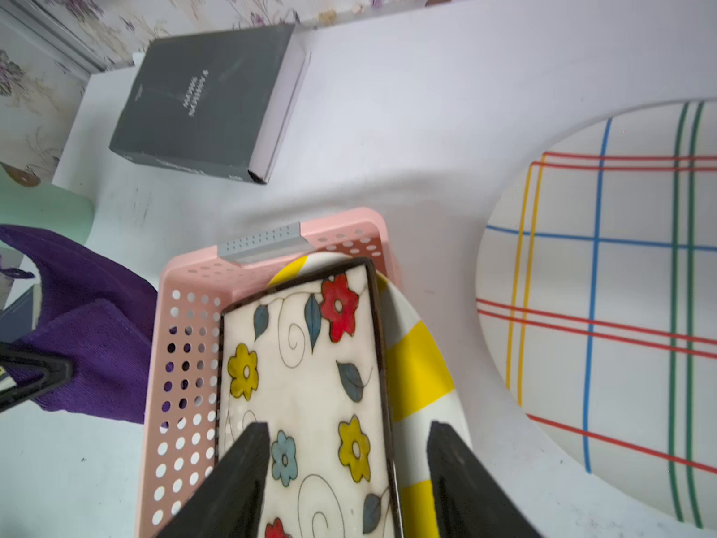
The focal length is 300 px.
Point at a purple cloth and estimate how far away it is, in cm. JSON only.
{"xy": [97, 318], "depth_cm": 23.5}
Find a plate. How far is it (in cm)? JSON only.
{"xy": [623, 288], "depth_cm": 21.5}
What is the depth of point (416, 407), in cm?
16.3
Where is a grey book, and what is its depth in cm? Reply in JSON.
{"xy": [207, 109], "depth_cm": 37.7}
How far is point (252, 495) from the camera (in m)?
0.081
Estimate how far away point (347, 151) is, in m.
0.332
